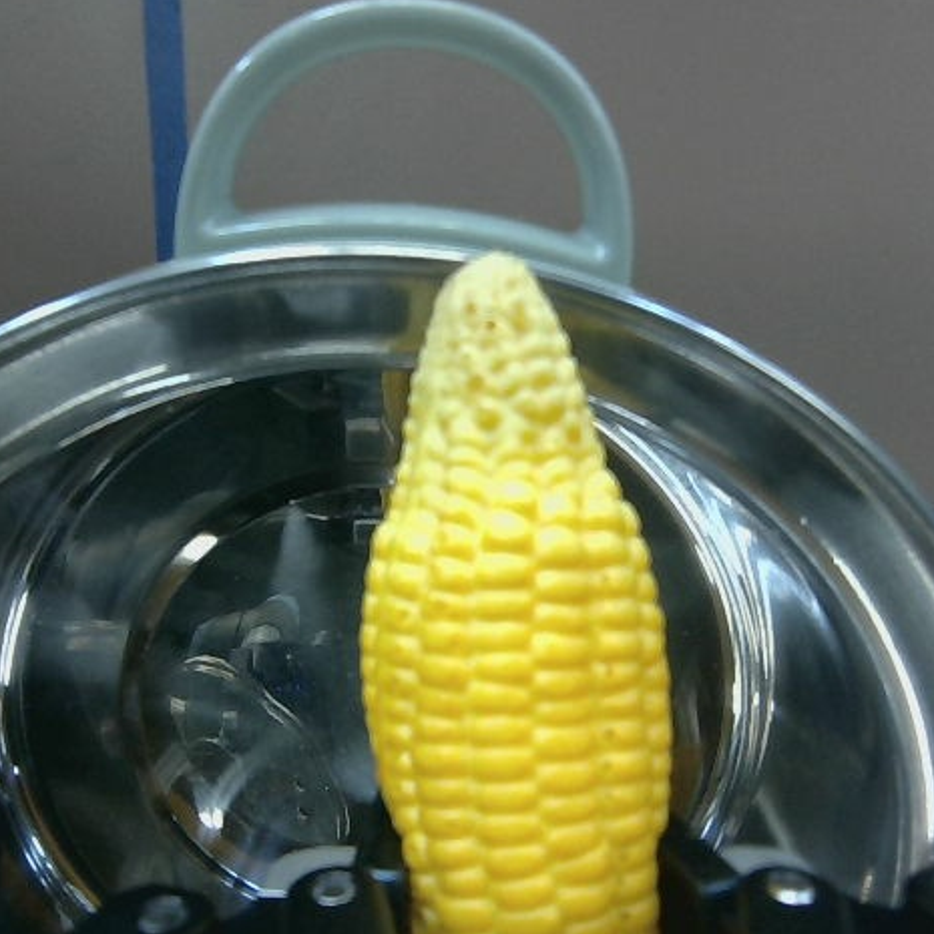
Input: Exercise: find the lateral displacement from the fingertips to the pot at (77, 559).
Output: Left: 0.101m.
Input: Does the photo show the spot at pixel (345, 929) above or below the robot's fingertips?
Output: Below.
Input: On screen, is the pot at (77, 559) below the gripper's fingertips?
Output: No.
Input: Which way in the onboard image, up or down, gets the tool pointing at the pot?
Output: Up.
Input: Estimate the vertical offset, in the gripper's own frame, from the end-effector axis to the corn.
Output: Up: 0.038m.
